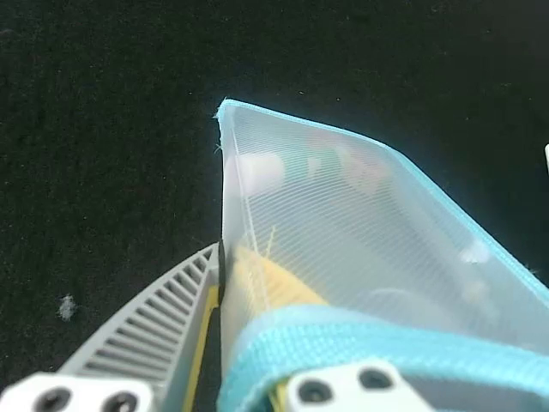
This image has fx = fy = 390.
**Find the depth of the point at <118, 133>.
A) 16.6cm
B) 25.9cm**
B) 25.9cm

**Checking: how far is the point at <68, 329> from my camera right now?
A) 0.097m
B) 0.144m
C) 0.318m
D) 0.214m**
D) 0.214m

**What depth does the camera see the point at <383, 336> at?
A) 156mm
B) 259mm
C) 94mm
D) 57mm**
C) 94mm

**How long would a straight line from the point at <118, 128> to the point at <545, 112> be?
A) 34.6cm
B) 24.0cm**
A) 34.6cm

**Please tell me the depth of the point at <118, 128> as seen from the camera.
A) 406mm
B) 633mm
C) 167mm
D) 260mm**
D) 260mm

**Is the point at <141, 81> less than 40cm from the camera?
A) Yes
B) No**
A) Yes

